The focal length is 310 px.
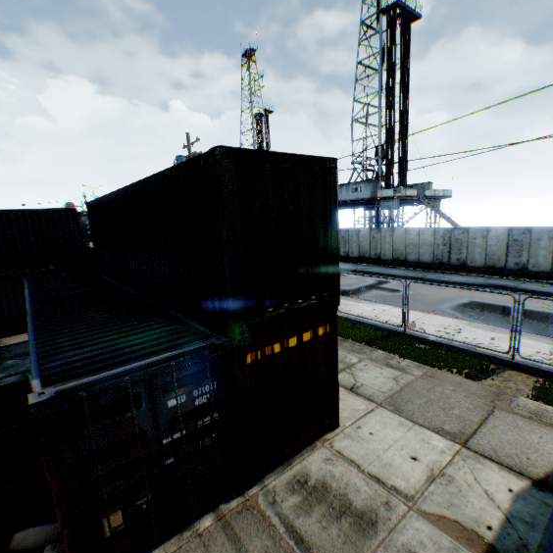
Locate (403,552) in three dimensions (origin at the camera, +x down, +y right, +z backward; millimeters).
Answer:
(4090, 1884, -4465)

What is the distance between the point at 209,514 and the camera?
5.35 meters

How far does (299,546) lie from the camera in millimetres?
4684

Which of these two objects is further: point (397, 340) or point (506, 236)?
point (506, 236)

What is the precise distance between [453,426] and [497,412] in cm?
135

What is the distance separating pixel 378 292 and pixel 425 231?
28.4 ft

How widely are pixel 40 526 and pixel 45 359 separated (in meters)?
2.44

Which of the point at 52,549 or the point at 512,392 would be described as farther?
the point at 512,392

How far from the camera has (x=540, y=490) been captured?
524 centimetres

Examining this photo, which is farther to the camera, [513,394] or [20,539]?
[513,394]

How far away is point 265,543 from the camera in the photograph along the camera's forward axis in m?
4.77

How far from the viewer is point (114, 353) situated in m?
5.21

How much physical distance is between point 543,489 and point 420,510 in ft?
7.55

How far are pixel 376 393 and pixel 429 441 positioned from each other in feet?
6.69

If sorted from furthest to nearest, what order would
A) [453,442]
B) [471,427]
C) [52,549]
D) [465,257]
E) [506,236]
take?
1. [465,257]
2. [506,236]
3. [471,427]
4. [453,442]
5. [52,549]

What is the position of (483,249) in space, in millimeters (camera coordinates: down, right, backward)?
(-1867, 14733, -21771)

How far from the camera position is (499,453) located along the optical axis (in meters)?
6.13

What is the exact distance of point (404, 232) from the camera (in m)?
26.4

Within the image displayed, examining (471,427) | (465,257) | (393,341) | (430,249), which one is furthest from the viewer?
(430,249)

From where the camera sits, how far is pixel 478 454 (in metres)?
6.14

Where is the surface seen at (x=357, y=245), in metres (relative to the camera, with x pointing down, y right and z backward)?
(-2.95, 7.96, -30.46)

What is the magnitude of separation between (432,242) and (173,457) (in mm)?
24814

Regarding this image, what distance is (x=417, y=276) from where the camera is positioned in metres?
22.9
